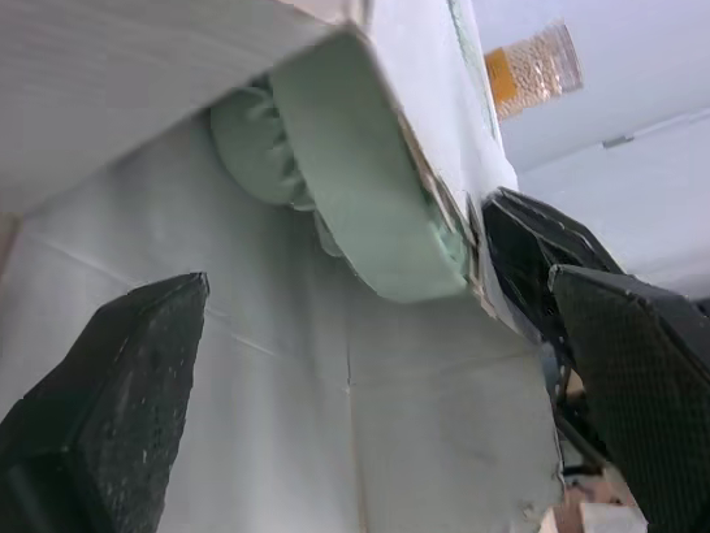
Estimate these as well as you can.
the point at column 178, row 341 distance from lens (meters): 0.084
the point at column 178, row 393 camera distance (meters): 0.084
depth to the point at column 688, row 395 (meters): 0.063
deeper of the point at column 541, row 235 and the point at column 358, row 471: point at column 358, row 471
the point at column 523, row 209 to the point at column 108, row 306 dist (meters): 0.104
